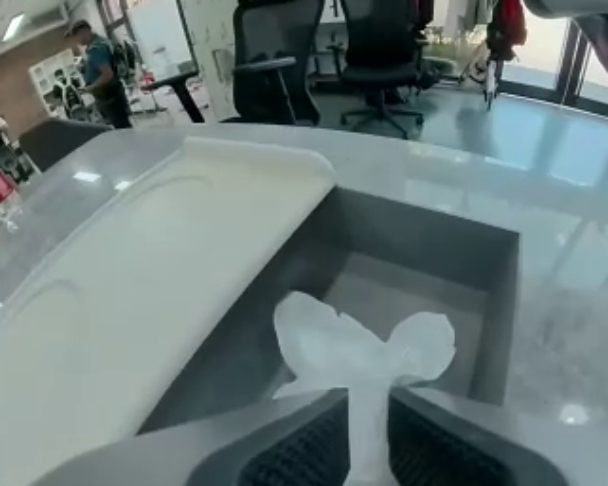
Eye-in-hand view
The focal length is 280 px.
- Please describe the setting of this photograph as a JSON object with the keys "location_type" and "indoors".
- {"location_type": "office or workshop", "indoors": true}
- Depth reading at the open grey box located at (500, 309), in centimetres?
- approximately 11.5 centimeters
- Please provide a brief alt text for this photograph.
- Gripper holding a thin white item over an open grey compartment
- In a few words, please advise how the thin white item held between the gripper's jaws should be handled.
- Grip gently to avoid crumpling it.
